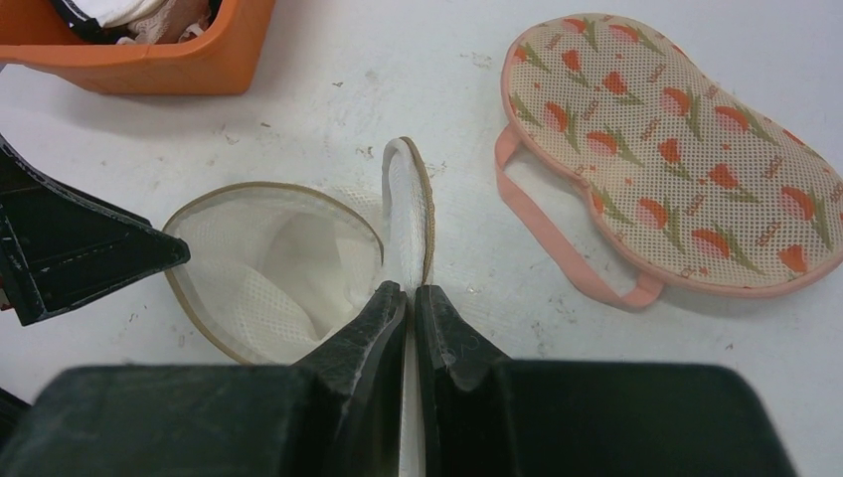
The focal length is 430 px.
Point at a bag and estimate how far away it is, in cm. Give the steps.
Location: (712, 194)
Opposite edges: (503, 73), (792, 291)
Apparent size = √((792 − 503)² + (291 − 73)²) = 362 px
Physical size ≈ 28.7 cm
Distance from the camera = focal length × physical size ÷ apparent size = 430 × 28.7 ÷ 362 = 34.1 cm
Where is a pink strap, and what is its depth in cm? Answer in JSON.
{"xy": [581, 273], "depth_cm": 37.4}
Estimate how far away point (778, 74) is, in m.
0.416
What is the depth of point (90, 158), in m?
0.492
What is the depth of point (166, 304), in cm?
42.2
